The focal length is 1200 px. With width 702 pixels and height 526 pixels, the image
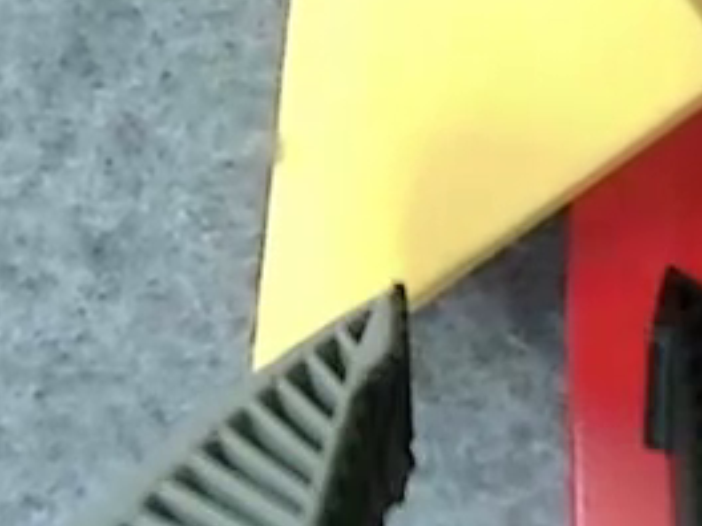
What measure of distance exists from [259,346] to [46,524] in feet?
0.135

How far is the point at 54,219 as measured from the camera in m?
0.150

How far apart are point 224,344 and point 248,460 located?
4.4 centimetres

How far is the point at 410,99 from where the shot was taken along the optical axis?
12.2cm

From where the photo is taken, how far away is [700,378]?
0.110m

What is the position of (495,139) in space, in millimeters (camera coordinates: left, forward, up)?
(-14, 118, 12)

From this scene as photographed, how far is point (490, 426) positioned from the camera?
14.1 cm

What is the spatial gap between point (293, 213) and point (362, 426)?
1.19 inches

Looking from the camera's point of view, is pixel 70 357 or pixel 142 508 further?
pixel 70 357

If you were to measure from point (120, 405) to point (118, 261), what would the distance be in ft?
0.058

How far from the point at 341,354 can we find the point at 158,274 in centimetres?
3.7

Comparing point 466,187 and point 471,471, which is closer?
point 466,187

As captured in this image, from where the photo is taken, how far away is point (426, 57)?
120mm

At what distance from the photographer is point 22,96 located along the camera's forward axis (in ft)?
0.486

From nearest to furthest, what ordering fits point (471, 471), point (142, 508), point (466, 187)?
point (142, 508)
point (466, 187)
point (471, 471)

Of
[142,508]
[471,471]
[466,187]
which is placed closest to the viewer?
[142,508]

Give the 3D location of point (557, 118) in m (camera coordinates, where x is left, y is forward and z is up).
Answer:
(-0.020, 0.114, 0.014)

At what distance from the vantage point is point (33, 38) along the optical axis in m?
0.146

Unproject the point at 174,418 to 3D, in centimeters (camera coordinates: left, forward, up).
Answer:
(2.1, 15.2, -1.9)

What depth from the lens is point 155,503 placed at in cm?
10.2

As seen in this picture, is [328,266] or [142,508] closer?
[142,508]

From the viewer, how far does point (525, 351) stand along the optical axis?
13.8 cm
